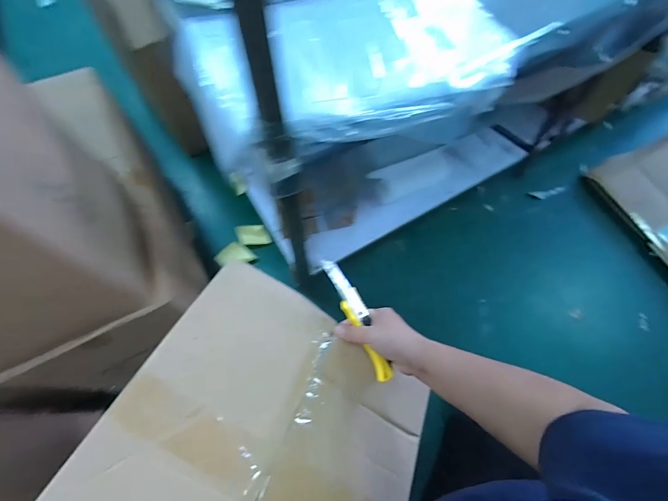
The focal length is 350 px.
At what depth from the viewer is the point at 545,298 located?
1.565m

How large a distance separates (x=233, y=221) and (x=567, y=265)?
1.490 m

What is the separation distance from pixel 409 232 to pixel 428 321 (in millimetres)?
530

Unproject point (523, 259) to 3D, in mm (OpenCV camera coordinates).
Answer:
(873, 42, 1633)

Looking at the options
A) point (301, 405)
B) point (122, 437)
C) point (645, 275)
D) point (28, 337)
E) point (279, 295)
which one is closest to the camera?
point (122, 437)

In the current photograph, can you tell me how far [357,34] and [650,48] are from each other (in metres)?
1.377

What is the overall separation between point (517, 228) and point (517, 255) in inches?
4.88

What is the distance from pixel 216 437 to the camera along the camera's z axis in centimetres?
40.5

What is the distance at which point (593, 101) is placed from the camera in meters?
1.730

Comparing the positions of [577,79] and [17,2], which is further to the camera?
[17,2]

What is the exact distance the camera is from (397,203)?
1.310 metres

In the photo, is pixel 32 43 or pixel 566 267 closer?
pixel 566 267

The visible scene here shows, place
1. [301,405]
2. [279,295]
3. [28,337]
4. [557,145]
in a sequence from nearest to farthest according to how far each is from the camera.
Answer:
[301,405] → [279,295] → [28,337] → [557,145]

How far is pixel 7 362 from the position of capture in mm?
767

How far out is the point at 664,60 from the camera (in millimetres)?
1328

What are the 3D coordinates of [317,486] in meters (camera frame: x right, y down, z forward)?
(-0.019, 0.275, 0.412)

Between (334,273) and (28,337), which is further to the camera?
(28,337)

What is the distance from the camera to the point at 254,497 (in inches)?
15.24

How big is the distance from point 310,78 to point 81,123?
0.604 m

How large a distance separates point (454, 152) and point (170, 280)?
1.065 meters

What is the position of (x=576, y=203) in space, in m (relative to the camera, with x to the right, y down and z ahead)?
(1.131, -0.221, 1.648)

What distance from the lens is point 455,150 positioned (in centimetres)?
132.1

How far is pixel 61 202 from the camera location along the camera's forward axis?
0.559 meters
